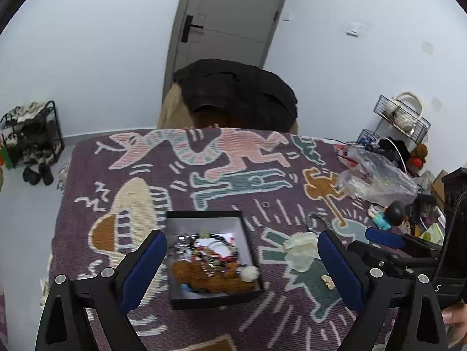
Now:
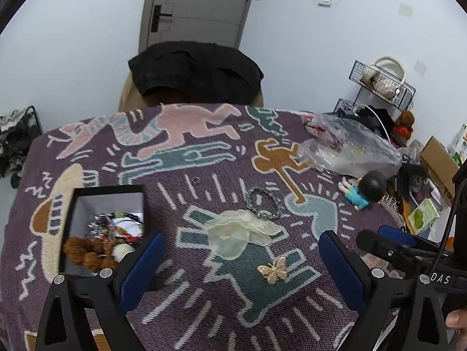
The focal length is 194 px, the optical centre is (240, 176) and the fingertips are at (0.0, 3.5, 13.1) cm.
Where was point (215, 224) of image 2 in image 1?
[293, 244]
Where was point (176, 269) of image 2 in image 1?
[262, 281]
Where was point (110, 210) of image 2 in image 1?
[195, 231]
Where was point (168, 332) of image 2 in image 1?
[262, 335]
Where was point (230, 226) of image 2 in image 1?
[305, 245]
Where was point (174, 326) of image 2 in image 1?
[266, 329]
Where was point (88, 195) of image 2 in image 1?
[180, 218]
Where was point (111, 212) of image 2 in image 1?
[196, 233]
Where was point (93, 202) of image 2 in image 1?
[181, 224]
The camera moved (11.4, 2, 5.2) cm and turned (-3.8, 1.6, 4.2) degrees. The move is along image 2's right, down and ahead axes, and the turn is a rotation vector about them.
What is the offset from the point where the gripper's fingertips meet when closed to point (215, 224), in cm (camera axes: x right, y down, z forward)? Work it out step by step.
Match in image 1: (293, 244)
Lens distortion: too large to triangulate
Depth ≈ 23.6 cm
Right of the camera ≈ -3.2 cm
Down from the camera ≈ 6.0 cm
Offset = (right, down, depth) - fingertips = (-3.2, 6.0, 23.6) - (0.0, 3.5, 13.1) = (-3.2, 2.5, 10.5) cm
Between the fingers? no
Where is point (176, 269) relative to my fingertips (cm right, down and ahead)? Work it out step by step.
Match in image 1: (262, 281)
Lens distortion: too large to triangulate
Depth ≈ 20.5 cm
Right of the camera ≈ -7.8 cm
Down from the camera ≈ 11.1 cm
Offset = (right, down, depth) - fingertips = (-7.8, 11.1, 20.5) - (0.0, 3.5, 13.1) = (-7.8, 7.6, 7.4) cm
Between the fingers? no
